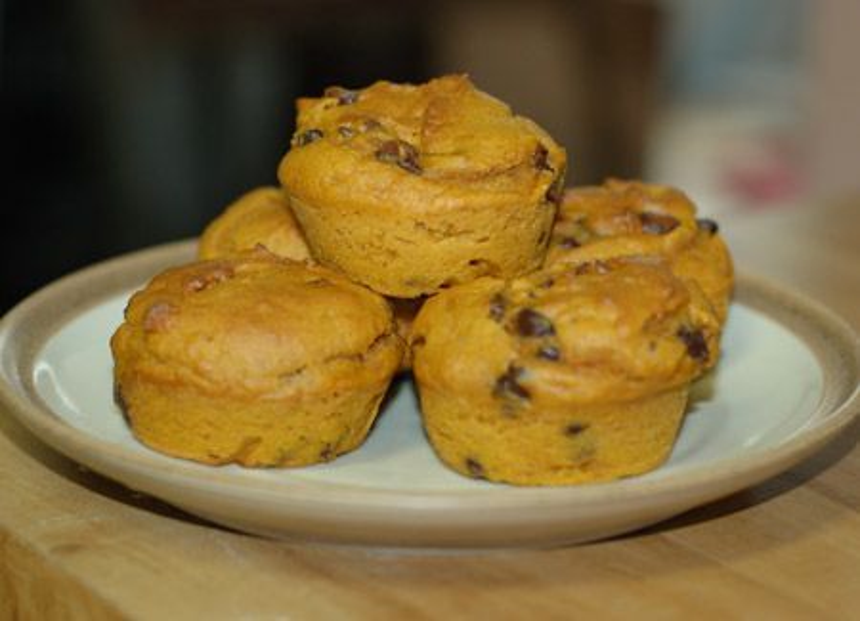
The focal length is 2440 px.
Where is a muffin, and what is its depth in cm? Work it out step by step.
Pixel: (560, 371)
Opposite edges: (423, 402), (717, 337)
Apparent size = sqrt((717 - 423)^2 + (402 - 337)^2) = 301 px
Physical size: about 7.0 cm
Depth = focal length * physical size / apparent size = 2440 * 7.0 / 301 = 56.7 cm
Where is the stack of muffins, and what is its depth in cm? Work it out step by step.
Pixel: (432, 300)
Opposite edges: (129, 312), (731, 289)
Apparent size = sqrt((731 - 129)^2 + (312 - 289)^2) = 602 px
Physical size: about 14.4 cm
Depth = focal length * physical size / apparent size = 2440 * 14.4 / 602 = 58.4 cm
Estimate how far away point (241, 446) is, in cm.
57.4
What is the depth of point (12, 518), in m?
0.572
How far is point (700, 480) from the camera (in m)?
0.540
